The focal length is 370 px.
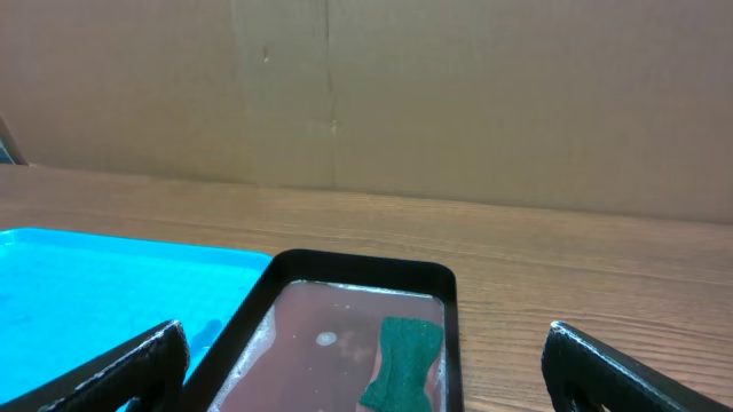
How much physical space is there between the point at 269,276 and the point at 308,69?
33.8 centimetres

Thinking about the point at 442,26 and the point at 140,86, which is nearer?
the point at 442,26

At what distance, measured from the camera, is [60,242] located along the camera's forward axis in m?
0.486

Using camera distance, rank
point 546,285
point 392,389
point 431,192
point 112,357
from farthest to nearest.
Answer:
point 431,192 > point 546,285 > point 392,389 > point 112,357

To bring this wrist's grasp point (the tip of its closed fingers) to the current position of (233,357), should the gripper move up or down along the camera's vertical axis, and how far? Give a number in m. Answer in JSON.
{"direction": "down", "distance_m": 0.092}

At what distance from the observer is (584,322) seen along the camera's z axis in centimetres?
36.4

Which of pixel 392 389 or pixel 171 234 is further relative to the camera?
pixel 171 234

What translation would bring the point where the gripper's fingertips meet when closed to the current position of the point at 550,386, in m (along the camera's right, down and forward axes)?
(0.047, 0.010, -0.003)

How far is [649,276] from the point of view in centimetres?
43.2

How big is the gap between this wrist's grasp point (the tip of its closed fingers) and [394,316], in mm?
283

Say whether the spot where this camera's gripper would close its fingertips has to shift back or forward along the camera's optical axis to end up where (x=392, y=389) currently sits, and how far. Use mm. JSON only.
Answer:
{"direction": "forward", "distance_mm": 194}

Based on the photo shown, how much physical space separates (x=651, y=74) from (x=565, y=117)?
110mm

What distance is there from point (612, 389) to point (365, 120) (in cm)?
54.8

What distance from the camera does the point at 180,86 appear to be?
24.67 inches

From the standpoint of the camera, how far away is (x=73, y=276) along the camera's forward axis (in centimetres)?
42.4

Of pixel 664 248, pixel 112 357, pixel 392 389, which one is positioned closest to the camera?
pixel 112 357

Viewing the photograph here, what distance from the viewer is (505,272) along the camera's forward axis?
0.439m

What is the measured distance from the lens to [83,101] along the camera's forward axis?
0.692 metres

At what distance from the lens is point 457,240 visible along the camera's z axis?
0.505 meters

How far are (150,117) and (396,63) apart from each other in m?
0.457

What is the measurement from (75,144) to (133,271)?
49.3 cm

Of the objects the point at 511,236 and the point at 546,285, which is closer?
the point at 546,285

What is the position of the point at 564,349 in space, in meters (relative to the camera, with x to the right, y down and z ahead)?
(0.047, 0.034, 0.085)

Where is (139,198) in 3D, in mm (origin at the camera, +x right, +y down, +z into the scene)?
(-380, -10, 627)

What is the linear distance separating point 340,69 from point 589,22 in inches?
13.22

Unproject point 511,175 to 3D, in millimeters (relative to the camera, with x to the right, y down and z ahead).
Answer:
(233, -45, 583)

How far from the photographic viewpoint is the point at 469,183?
0.603m
